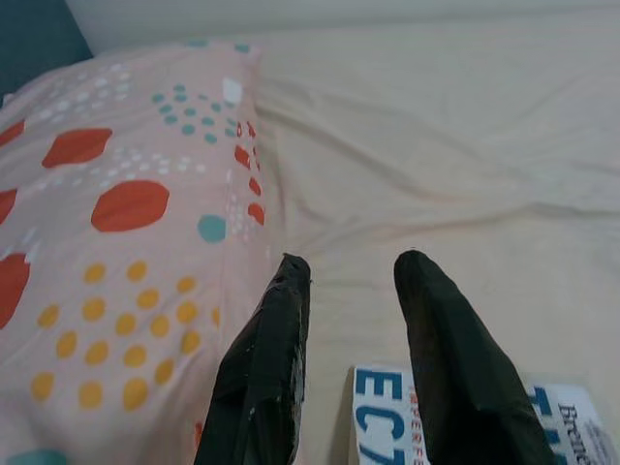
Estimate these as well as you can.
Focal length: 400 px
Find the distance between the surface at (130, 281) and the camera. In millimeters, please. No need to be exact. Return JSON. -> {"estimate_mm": 265}
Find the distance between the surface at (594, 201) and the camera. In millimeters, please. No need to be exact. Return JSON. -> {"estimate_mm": 463}
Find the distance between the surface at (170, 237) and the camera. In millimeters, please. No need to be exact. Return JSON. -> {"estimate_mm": 296}
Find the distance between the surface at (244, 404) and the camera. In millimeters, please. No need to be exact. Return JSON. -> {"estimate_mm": 61}
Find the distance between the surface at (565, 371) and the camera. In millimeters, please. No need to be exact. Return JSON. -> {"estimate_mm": 348}
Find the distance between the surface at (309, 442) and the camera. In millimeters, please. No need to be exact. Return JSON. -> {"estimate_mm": 330}
